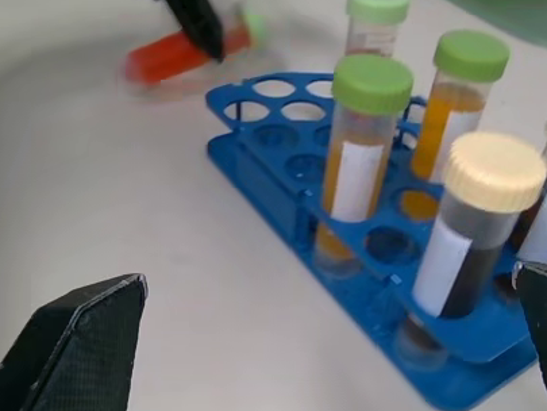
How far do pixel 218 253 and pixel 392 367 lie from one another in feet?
0.379

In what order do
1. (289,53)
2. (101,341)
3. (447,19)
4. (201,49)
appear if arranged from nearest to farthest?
(101,341) → (201,49) → (289,53) → (447,19)

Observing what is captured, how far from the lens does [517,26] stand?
58.4cm

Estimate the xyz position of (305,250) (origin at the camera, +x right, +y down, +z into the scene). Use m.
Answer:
(0.018, 0.026, 0.299)

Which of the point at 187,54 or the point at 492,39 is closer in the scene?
the point at 492,39

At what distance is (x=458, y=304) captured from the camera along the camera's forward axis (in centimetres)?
21.5

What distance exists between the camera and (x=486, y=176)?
0.177 meters

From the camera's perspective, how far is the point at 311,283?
0.956 ft

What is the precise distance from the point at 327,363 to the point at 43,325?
0.653 ft

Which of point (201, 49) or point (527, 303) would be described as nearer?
point (527, 303)

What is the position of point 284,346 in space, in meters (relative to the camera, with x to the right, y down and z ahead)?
(0.005, 0.070, 0.258)

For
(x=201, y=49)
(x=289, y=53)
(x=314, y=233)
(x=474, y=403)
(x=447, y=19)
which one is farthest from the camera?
(x=447, y=19)

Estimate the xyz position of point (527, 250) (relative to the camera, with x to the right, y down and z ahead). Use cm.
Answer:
(12.1, 2.2, 24.9)

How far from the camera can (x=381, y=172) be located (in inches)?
9.92

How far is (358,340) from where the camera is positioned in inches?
10.39

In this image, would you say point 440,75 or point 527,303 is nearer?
point 527,303

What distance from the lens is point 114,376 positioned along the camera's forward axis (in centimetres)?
8.2

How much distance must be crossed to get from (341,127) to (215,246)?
11.0 cm

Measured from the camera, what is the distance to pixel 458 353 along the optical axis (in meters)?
0.210

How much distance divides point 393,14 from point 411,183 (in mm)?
91

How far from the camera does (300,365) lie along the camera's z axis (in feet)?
0.820

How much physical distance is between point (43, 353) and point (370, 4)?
0.274 m

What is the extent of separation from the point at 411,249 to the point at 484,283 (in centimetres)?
5.4
